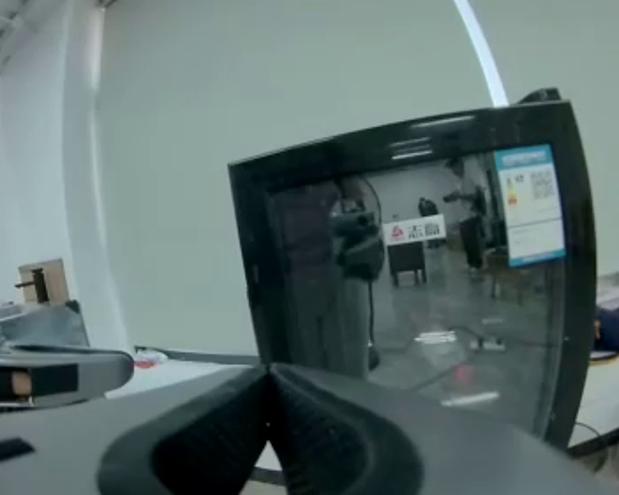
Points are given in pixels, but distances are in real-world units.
Q: What is the distance between point (x=277, y=280) and point (x=221, y=60), measured point to point?
A: about 107.6 cm
Q: I'd like the distance from the camera to point (x=212, y=263).
A: about 104.0 cm
Q: What's the distance to point (x=401, y=180) from the camera position?
A: about 24.8 cm
Q: What depth does the camera see point (x=410, y=289) at?
A: about 26.0 cm
Q: Estimate the real-world distance between point (x=212, y=263) and point (x=410, y=289).
A: about 92.3 cm
Q: quick q: point (x=277, y=280) farther from cam than point (x=221, y=60)? Answer yes or no.
A: no
